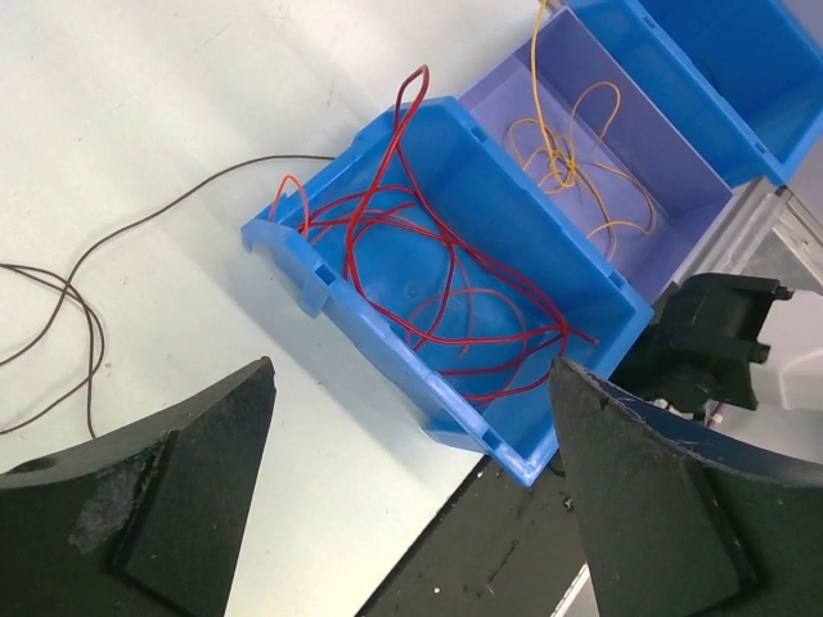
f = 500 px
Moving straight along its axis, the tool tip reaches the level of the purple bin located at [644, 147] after 0.33 m.
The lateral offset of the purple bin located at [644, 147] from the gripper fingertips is 0.22 m to the right.
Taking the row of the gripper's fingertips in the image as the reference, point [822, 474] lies below it.
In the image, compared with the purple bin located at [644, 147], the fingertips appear lower.
